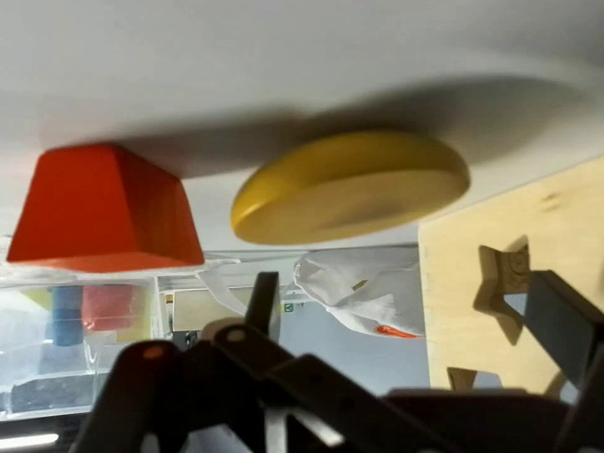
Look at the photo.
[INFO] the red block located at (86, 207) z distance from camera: 12.8cm
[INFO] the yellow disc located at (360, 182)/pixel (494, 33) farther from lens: the yellow disc located at (360, 182)
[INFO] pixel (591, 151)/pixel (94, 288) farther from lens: pixel (94, 288)
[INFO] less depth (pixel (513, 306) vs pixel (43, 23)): pixel (43, 23)
